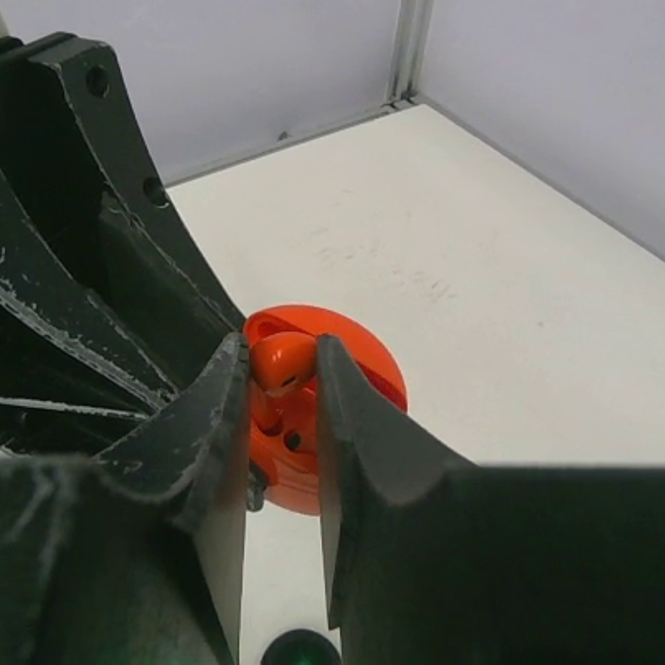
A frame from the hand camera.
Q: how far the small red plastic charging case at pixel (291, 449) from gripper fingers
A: The distance from the fingertips to the small red plastic charging case at pixel (291, 449) is 2.8 centimeters.
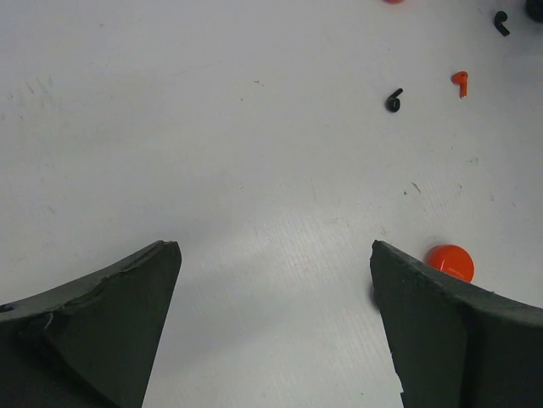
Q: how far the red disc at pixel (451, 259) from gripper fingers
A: The distance from the fingertips to the red disc at pixel (451, 259) is 27.9 centimeters.
